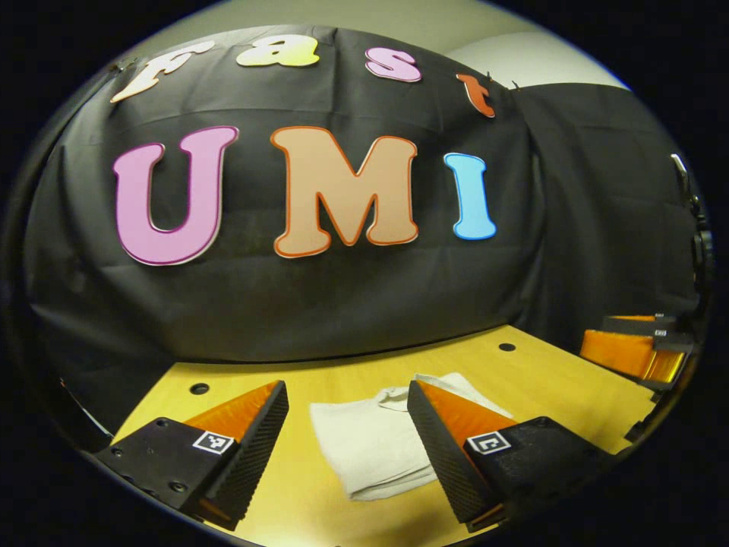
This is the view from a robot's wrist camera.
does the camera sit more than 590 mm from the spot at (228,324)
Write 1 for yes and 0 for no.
0

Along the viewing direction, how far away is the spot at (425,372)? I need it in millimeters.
Close to 541 mm.

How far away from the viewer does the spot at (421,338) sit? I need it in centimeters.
Roughly 65.4 cm from the viewpoint.

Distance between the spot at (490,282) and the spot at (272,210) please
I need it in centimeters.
About 64.5 cm, straight-line.

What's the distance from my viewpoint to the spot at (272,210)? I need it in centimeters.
43.0 cm or so.

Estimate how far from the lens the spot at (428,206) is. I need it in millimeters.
The spot at (428,206) sits about 571 mm away.

